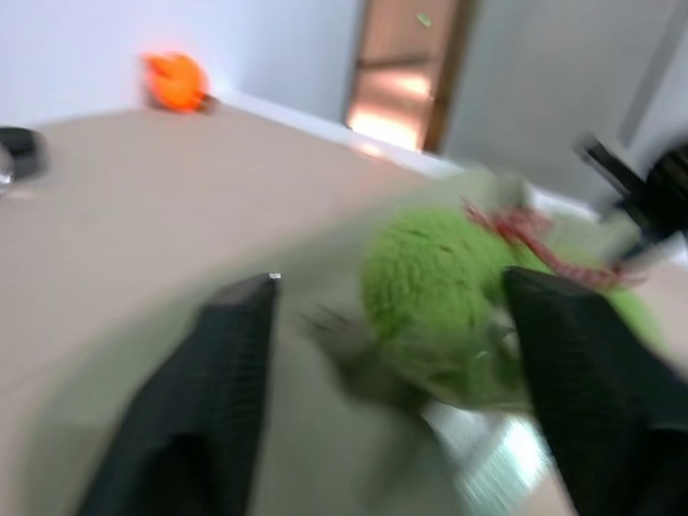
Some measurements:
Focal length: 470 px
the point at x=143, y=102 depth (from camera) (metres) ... 0.72
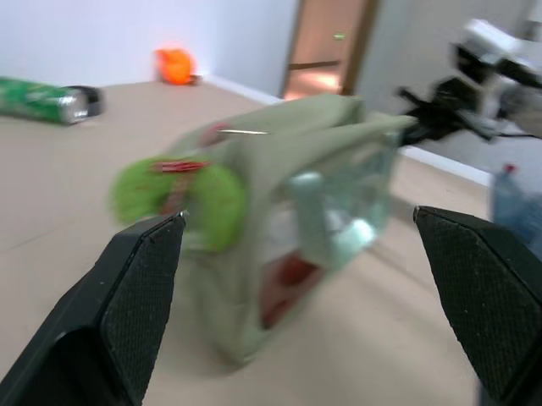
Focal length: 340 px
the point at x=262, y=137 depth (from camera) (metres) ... 0.21
